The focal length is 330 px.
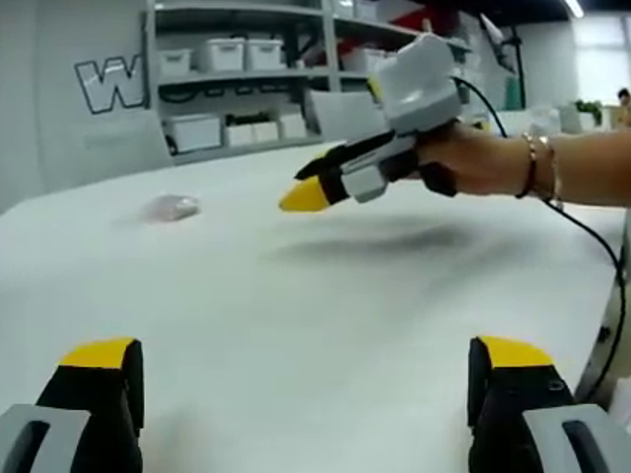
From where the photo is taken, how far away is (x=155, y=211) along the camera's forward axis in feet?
1.426

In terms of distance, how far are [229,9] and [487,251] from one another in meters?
2.605

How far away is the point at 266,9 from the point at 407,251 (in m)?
2.654

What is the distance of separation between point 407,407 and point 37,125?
2.900 meters

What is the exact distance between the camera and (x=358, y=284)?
22.8 centimetres

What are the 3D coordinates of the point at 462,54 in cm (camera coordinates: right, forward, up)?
(212.9, 373.5, 250.6)

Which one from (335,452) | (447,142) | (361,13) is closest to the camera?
(335,452)

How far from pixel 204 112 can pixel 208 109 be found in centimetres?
4.4

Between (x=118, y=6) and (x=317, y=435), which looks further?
(x=118, y=6)

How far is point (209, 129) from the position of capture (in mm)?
2411

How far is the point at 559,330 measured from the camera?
14.1 centimetres

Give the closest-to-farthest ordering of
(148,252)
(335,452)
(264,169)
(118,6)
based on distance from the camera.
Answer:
(335,452) < (148,252) < (264,169) < (118,6)

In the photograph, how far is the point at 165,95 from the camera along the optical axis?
2.373 m

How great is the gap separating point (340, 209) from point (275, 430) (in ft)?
1.040

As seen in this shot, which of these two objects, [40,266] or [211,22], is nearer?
[40,266]

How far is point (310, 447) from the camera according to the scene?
108 mm

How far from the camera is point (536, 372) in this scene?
0.076m

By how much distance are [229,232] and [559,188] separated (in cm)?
34.3

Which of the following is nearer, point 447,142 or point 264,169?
point 447,142

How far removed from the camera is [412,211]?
378 mm

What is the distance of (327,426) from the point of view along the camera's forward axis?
0.386ft

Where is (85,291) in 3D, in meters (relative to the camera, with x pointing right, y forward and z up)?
(-0.199, 0.230, -0.053)

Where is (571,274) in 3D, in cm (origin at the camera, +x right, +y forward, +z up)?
(19.5, 19.1, -3.5)
